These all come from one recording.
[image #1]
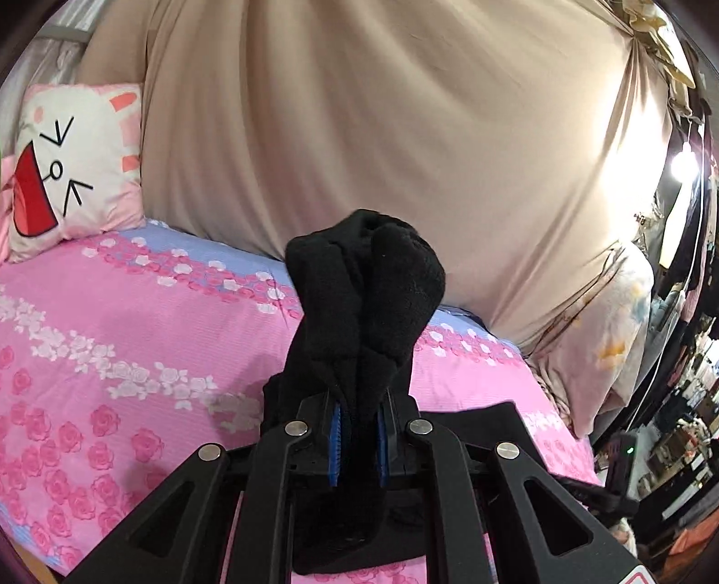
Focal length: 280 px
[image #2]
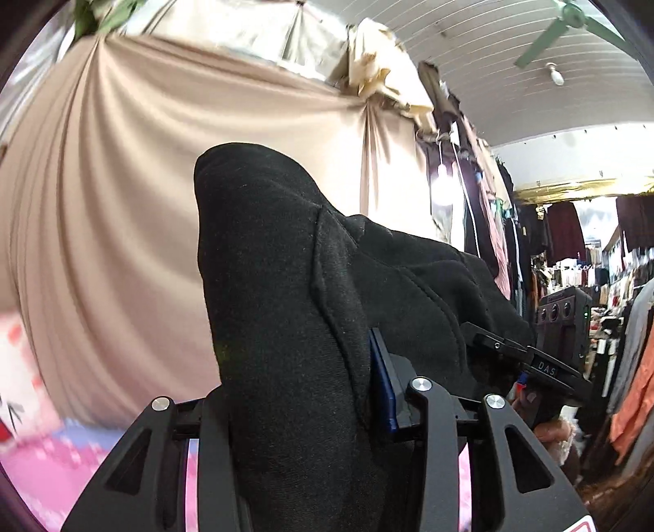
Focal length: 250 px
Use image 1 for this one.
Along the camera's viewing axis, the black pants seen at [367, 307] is 3.7 inches out.
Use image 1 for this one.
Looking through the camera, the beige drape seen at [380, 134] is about 18.3 inches away.
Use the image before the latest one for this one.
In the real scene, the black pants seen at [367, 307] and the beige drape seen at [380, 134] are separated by 18.8 inches, point to point.
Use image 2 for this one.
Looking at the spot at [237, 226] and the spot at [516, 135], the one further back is the spot at [516, 135].
